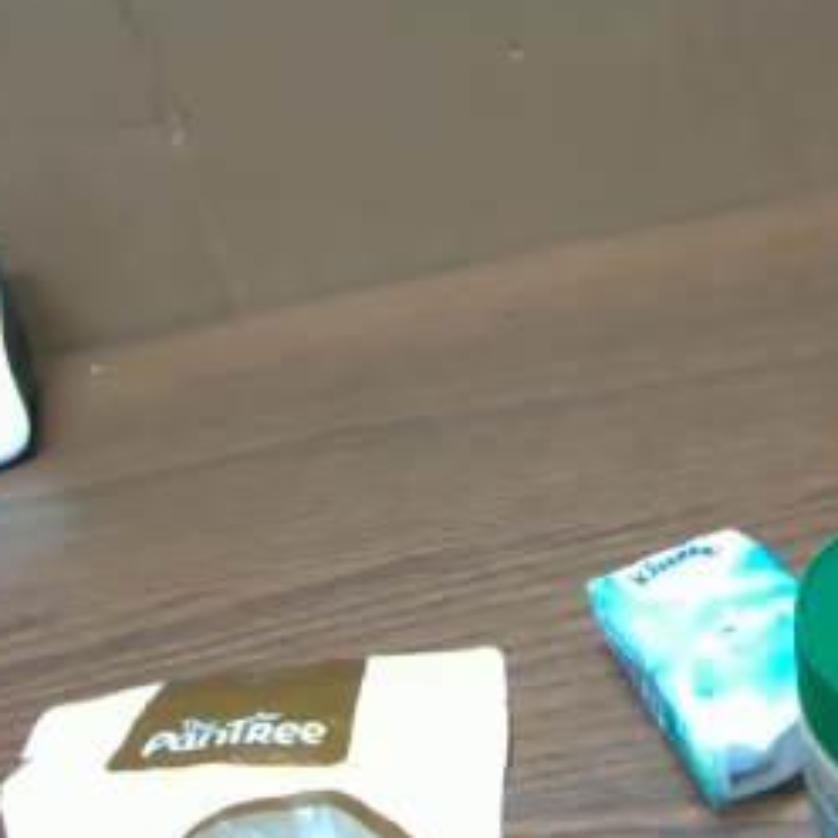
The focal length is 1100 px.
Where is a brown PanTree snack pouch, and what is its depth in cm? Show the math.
Location: (272, 799)
Edge pixels: (5, 819), (501, 784)
Apparent size = √((501 − 5)² + (819 − 784)²) = 497 px
True size ≈ 14.1 cm
Distance from the camera = focal length × true size ÷ apparent size = 1100 × 14.1 ÷ 497 = 31.2 cm
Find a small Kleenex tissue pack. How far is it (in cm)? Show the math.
Location: (694, 609)
Edge pixels: (673, 547), (771, 785)
Apparent size = √((771 − 673)² + (785 − 547)²) = 257 px
True size ≈ 7.4 cm
Distance from the camera = focal length × true size ÷ apparent size = 1100 × 7.4 ÷ 257 = 31.7 cm
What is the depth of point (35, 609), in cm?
44.1
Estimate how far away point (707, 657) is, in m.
0.295
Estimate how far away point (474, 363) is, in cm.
53.3
